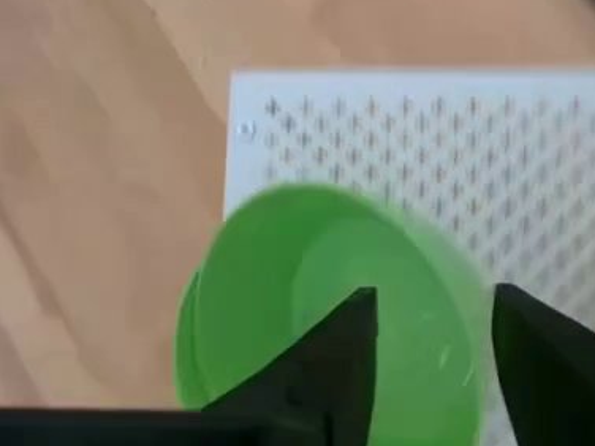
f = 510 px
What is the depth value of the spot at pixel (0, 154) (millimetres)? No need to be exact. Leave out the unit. 465
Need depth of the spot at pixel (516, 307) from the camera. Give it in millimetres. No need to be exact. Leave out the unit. 87
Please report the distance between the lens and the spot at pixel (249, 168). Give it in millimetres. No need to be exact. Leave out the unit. 245
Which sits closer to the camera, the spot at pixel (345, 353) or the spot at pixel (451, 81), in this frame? spot at pixel (345, 353)
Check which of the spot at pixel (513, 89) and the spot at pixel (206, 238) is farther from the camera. spot at pixel (206, 238)
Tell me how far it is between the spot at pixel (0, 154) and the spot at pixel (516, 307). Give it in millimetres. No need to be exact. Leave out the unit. 476
